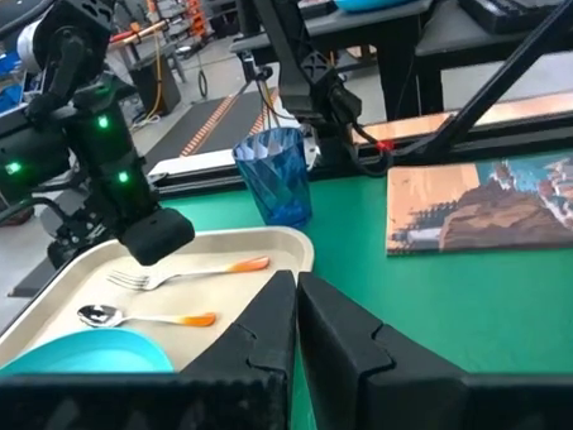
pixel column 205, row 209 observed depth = 63.8cm.
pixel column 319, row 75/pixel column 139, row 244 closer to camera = Pixel column 139, row 244.
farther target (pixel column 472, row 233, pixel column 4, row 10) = Pixel column 4, row 10.
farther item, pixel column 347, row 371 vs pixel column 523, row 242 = Pixel column 523, row 242.
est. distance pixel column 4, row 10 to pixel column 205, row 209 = 455.9cm.
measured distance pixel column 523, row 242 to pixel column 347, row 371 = 40.6cm.
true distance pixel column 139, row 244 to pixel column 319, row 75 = 31.4cm.
